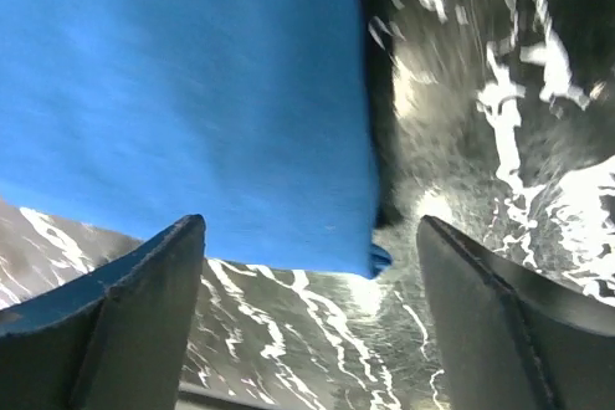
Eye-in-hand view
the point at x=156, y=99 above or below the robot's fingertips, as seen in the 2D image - above
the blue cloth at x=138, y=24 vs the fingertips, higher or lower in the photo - higher
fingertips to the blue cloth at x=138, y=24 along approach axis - 4.6 cm
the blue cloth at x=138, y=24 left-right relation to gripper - left
